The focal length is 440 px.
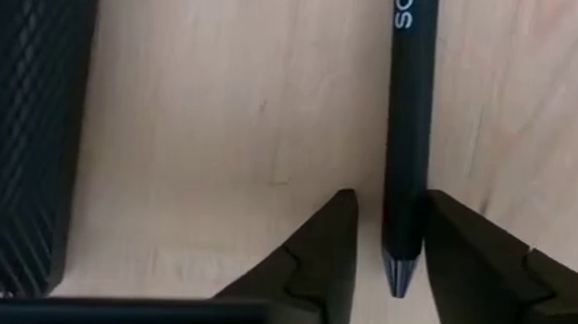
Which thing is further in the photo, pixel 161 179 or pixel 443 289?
pixel 161 179

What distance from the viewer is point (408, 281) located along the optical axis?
9.8 cm

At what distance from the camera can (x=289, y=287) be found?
0.202 feet

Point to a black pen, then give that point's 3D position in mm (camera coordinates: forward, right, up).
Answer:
[415, 75], at (86, 25, 17)

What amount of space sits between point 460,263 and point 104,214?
0.083 metres

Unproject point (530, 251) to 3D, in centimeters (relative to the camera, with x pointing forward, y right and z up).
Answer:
(6.8, 3.9, -1.5)

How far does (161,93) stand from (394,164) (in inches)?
2.16

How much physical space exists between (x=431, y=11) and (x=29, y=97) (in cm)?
7.9

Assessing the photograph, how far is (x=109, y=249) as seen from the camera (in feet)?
0.376

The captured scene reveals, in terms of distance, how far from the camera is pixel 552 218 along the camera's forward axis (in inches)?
3.80

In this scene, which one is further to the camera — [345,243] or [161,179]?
[161,179]

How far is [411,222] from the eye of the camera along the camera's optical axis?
94 millimetres

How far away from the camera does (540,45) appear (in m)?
0.088

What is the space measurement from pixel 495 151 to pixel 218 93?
6.4 cm

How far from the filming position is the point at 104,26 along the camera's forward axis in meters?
0.102

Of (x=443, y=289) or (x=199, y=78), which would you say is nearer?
(x=443, y=289)

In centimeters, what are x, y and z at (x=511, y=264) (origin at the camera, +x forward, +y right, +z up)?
(6.5, 3.4, -1.6)

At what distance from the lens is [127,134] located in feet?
0.351
